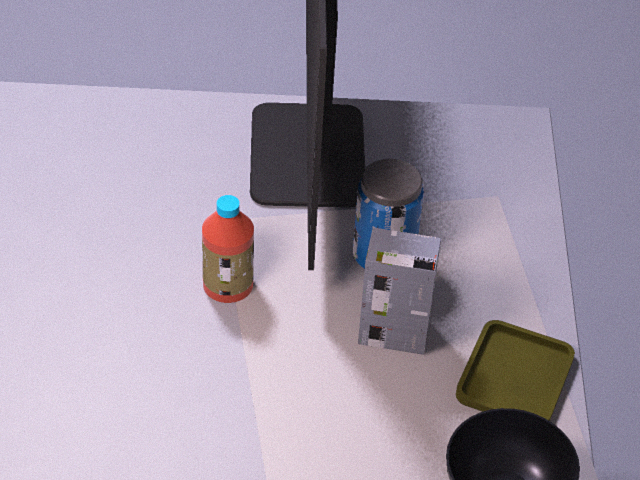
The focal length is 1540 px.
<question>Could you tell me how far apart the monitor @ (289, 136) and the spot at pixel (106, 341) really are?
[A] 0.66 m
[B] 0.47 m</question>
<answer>B</answer>
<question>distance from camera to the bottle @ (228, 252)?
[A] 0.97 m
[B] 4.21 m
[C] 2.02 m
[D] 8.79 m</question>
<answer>C</answer>
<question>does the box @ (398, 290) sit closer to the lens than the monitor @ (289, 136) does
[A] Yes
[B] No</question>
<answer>A</answer>
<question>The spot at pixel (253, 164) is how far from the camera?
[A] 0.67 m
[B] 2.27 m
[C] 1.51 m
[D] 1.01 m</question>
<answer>B</answer>
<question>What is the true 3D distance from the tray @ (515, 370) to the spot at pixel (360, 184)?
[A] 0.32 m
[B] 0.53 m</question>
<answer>A</answer>
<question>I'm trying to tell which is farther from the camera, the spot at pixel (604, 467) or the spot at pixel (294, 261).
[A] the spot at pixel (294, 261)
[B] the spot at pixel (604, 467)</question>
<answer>B</answer>
